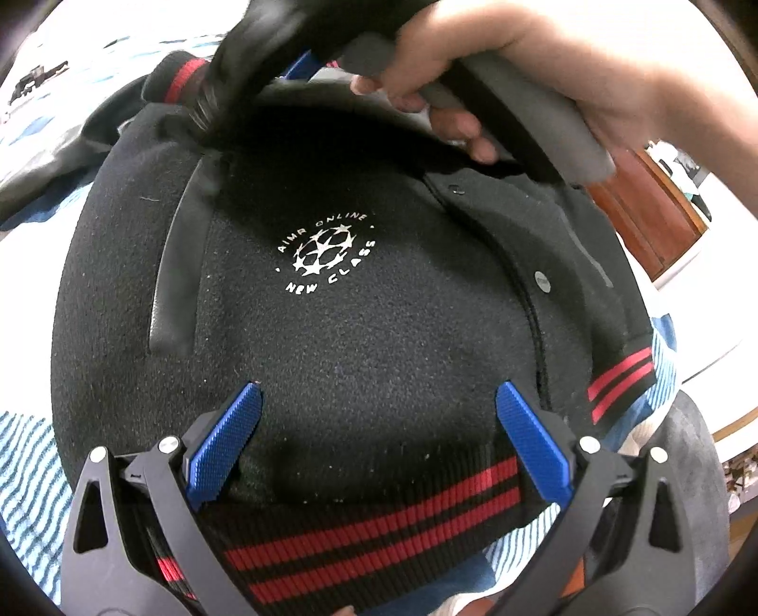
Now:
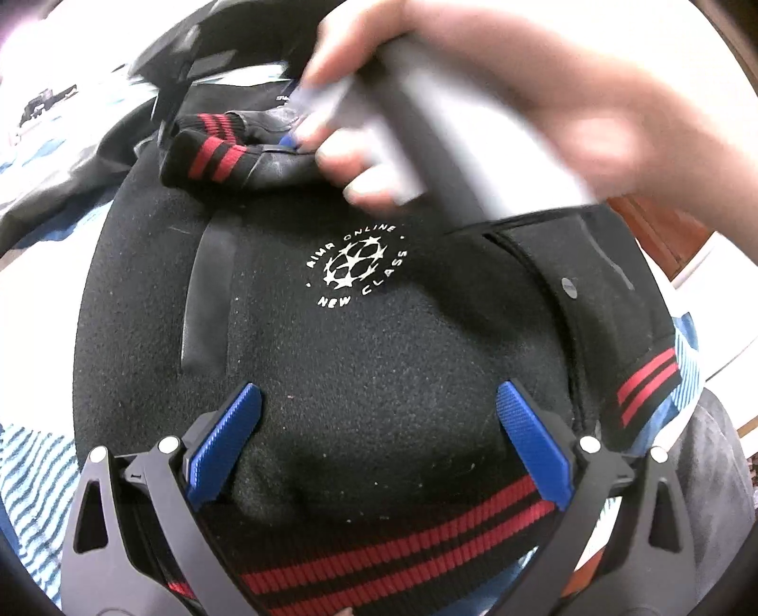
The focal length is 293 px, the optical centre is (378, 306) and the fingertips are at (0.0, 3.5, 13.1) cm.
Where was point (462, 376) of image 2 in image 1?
[422, 365]
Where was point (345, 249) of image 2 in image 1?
[316, 235]
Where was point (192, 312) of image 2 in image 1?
[162, 289]
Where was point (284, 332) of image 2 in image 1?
[251, 314]
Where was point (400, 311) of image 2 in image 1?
[362, 301]
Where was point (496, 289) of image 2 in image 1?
[465, 280]
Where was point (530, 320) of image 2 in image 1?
[499, 311]
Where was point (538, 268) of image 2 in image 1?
[511, 260]
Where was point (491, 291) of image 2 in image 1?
[458, 282]
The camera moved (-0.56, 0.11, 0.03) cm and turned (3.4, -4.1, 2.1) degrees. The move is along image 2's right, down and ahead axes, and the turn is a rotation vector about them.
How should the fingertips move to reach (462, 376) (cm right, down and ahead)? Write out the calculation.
Same point in image 1: (422, 365)
Lens distortion: too large to triangulate
Estimated depth ≈ 11.3 cm
Right of the camera ≈ 3.4 cm
Down from the camera ≈ 2.8 cm
From the fingertips = (right, down, depth) − fingertips = (3.4, 2.8, 11.3) − (0.0, 3.5, 13.1) = (3.4, -0.7, -1.8) cm
Is that point where the fingertips would close? maybe
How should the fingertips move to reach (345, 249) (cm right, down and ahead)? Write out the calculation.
Same point in image 1: (316, 235)
Lens distortion: small
Without the rotation = (316, 235) rotated by (-3.4, 4.1, -2.1) degrees = (336, 256)
Parallax in x = 336 − 345 = -9 px, too small to triangulate
Estimated depth ≈ 15.3 cm
Right of the camera = (x − centre x) × depth / focal length = (345 − 378) × 15.3 / 293 = -1.7 cm
Down from the camera = (y − centre y) × depth / focal length = (249 − 306) × 15.3 / 293 = -3.0 cm
From the fingertips = (right, down, depth) − fingertips = (-1.7, -3.0, 15.3) − (0.0, 3.5, 13.1) = (-1.7, -6.5, 2.2) cm
Is that point where the fingertips would close? no
